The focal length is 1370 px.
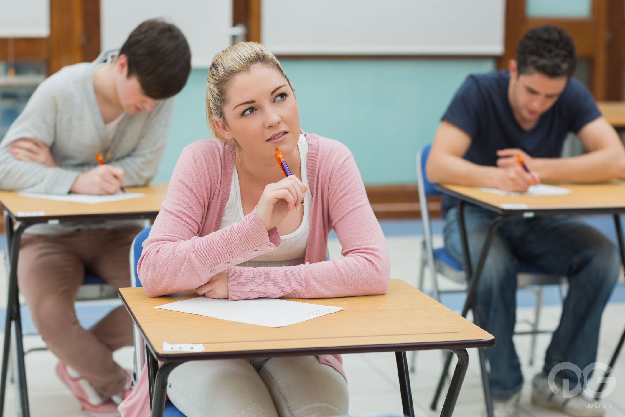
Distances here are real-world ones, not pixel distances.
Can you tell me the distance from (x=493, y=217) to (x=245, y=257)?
233 centimetres

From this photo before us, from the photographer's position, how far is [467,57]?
997 centimetres

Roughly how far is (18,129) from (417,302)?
2174mm

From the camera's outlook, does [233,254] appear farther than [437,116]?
No

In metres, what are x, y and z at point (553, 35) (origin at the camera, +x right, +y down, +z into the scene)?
(0.81, -0.58, 4.59)

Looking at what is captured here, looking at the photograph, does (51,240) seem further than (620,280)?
No

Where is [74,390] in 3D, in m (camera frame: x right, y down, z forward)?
(-0.76, 0.58, 4.38)

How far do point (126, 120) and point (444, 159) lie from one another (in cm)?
109

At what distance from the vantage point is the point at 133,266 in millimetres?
2901

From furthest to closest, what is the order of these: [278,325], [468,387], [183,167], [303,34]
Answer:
1. [303,34]
2. [468,387]
3. [183,167]
4. [278,325]

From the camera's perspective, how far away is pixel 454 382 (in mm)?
2281

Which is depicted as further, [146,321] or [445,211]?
[445,211]

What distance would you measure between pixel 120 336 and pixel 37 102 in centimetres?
80

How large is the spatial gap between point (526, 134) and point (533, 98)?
0.33 m

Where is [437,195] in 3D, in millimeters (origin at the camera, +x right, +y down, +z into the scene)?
(458, -46, 5028)

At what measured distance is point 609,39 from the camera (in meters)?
10.3

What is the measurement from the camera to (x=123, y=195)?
436 centimetres

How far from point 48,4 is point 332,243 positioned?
92.6 inches

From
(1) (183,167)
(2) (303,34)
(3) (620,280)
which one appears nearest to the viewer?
(1) (183,167)

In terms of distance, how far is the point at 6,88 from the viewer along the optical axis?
8882 millimetres

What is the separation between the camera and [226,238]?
2539 mm

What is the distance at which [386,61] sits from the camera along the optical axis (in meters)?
9.86

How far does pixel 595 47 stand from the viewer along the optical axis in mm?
10216
